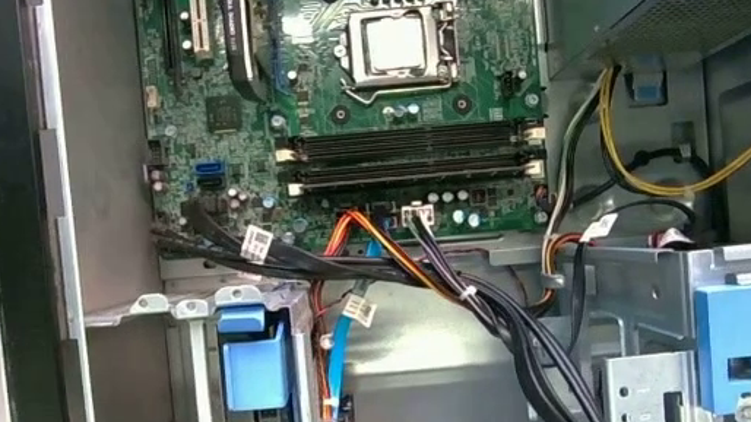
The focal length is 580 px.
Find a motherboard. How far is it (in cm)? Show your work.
Position in the image: (339, 48)
Edges: (142, 75), (538, 75)
Size in the image = 538 - 142 = 396 px
Physical size ≈ 24.5 cm
Depth = focal length * physical size / size in the image = 580 * 24.5 / 396 = 35.9 cm
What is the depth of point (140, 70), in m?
0.357
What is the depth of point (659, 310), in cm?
24.0
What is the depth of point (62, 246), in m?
0.207
